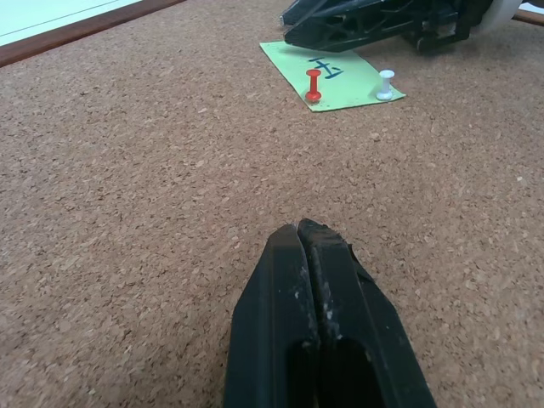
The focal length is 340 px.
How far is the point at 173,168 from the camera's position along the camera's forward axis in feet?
0.411

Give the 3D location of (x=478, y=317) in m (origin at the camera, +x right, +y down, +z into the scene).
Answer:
(0.058, 0.031, 0.092)

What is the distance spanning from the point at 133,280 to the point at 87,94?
10.6 cm

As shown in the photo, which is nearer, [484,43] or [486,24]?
[486,24]

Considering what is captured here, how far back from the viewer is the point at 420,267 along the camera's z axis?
102mm

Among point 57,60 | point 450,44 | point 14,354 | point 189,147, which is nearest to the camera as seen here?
point 14,354

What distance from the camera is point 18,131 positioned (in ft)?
0.443

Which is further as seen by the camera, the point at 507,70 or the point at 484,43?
the point at 484,43

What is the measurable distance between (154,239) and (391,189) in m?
0.085

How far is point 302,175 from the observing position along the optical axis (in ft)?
0.413

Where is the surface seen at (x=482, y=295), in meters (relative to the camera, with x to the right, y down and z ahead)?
(0.063, 0.026, 0.096)

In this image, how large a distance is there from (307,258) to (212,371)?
36 mm

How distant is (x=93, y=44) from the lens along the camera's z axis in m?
0.189

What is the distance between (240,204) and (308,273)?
0.050 m

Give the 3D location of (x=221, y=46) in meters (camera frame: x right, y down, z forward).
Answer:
(-0.028, -0.094, 0.193)

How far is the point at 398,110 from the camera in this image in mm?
158

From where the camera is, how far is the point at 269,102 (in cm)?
15.7

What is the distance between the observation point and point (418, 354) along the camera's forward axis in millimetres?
85

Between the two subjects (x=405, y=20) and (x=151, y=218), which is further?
(x=405, y=20)

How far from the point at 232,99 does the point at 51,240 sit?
9.6 cm

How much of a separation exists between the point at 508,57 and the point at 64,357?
263mm

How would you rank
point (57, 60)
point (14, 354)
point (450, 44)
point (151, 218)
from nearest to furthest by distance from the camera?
point (14, 354) → point (151, 218) → point (57, 60) → point (450, 44)

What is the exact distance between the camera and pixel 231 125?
14.4 cm
